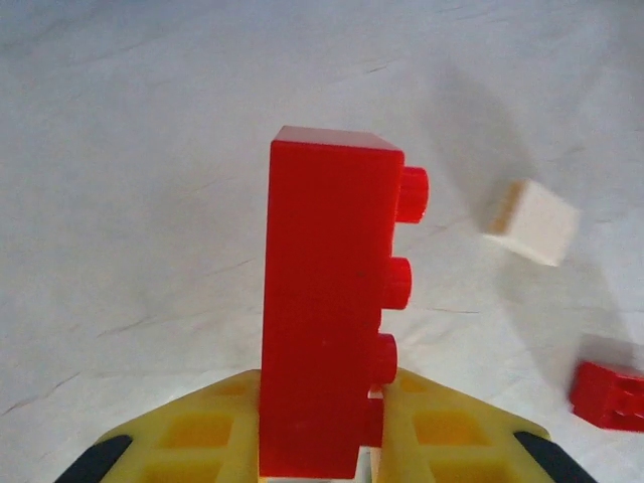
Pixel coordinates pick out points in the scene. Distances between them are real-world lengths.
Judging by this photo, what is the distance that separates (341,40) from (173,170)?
0.089 metres

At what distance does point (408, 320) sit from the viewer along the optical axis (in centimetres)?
19.2

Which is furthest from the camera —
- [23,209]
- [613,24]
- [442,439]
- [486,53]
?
[613,24]

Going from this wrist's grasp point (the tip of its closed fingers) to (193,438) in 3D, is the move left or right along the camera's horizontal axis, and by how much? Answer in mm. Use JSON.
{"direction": "left", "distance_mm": 23}

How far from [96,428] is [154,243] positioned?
76 mm

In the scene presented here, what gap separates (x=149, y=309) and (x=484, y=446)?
0.131 m

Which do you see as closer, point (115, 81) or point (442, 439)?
point (442, 439)

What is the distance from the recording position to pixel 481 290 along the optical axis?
20.4 cm

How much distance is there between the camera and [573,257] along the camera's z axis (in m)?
0.223

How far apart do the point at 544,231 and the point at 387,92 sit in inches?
4.07

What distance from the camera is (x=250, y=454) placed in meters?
0.063

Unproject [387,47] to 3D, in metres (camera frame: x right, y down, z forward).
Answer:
(0.032, -0.087, 0.174)

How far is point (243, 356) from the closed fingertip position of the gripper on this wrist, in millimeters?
83

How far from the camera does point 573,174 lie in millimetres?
216

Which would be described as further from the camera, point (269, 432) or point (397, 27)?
point (397, 27)

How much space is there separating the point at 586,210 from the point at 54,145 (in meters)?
0.260

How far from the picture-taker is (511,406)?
219 mm

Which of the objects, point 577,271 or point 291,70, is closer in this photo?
point 291,70

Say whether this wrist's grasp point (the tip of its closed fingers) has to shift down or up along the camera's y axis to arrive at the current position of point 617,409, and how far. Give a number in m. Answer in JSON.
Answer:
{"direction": "down", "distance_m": 0.057}

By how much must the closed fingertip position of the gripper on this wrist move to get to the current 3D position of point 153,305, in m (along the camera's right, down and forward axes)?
(-0.065, -0.011, 0.062)

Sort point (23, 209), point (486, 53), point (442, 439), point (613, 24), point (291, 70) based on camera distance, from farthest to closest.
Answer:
point (613, 24) → point (486, 53) → point (291, 70) → point (23, 209) → point (442, 439)

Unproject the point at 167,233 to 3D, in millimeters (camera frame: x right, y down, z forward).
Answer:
(-58, -3, 153)

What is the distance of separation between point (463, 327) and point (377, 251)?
163 millimetres

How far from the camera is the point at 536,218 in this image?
191mm

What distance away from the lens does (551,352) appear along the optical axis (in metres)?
0.225

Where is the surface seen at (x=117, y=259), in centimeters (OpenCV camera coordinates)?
(-7.5, 0.6, 14.9)

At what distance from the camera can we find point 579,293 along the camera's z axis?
0.745 ft
